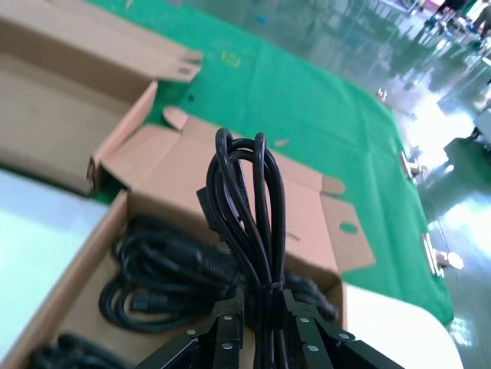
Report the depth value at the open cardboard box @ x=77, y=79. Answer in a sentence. From the lens, the open cardboard box @ x=77, y=79 is about 16.9 inches away.
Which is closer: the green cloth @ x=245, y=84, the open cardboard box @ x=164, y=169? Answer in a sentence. Of the green cloth @ x=245, y=84 and the open cardboard box @ x=164, y=169, the one in front from the camera's view is the open cardboard box.
